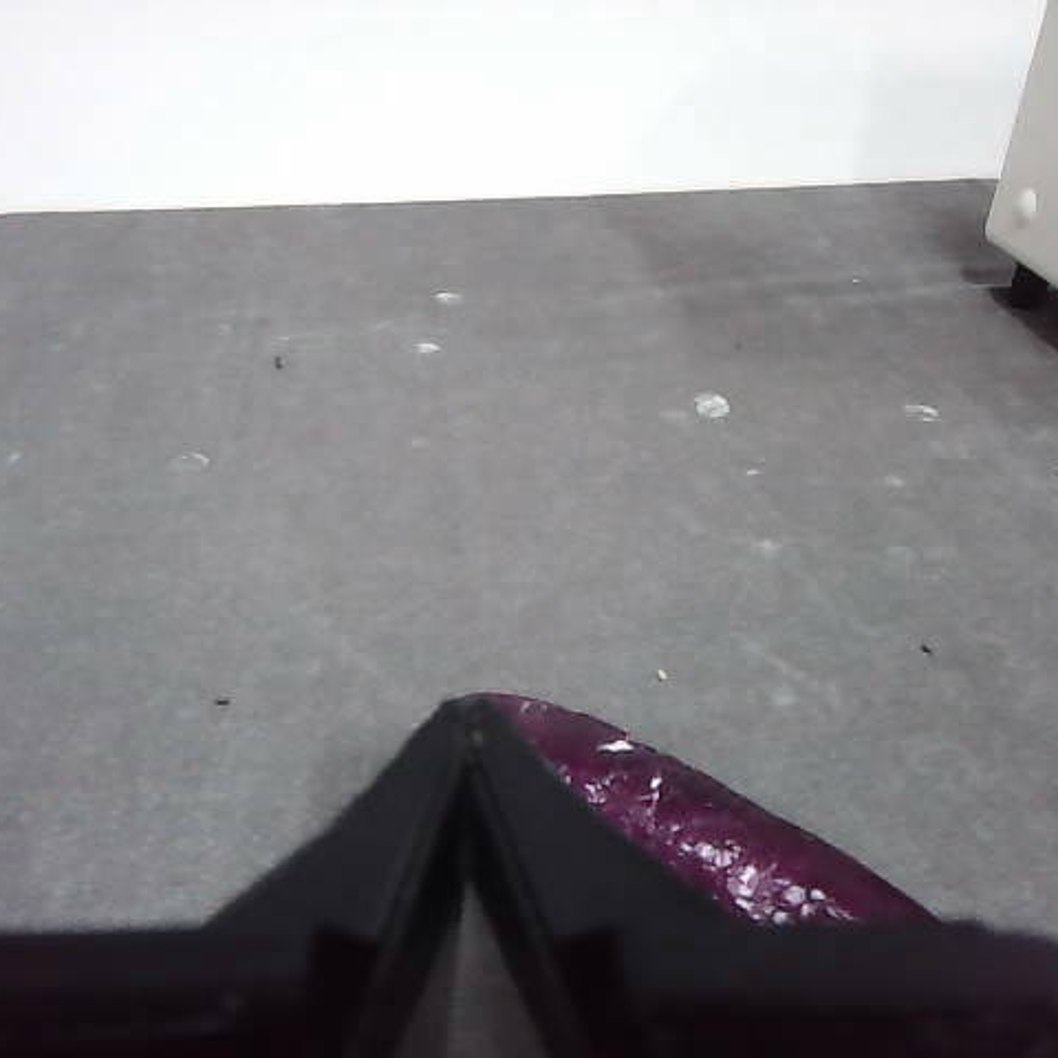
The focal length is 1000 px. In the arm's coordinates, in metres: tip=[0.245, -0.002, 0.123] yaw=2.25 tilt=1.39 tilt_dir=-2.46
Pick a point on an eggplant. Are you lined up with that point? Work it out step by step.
Eggplant: at (688, 823)
Where the gripper would land, going straight down: below the picture
Gap right in the picture ≈ 0.046 m
Gap up in the picture ≈ 0.060 m
Picture right, in the arm's axes = (cos(yaw), sin(yaw)) = (cos(2.25), sin(2.25)) = (-0.628, 0.778)
Picture up, in the arm's axes = (-sin(yaw), cos(yaw)) = (-0.778, -0.628)
Move = gap right × picture right + gap up × picture up = 0.046 × (-0.628, 0.778) + 0.060 × (-0.778, -0.628) = (-0.076, -0.002) m
New position = tip + move = (0.245, -0.002) + (-0.076, -0.002) = (0.169, -0.004) m
Length of the move = √((-0.076)² + (-0.002)²) = 0.076 m
Lined up (within 0.02 m)? 0.076 ≥ 0.02, so no
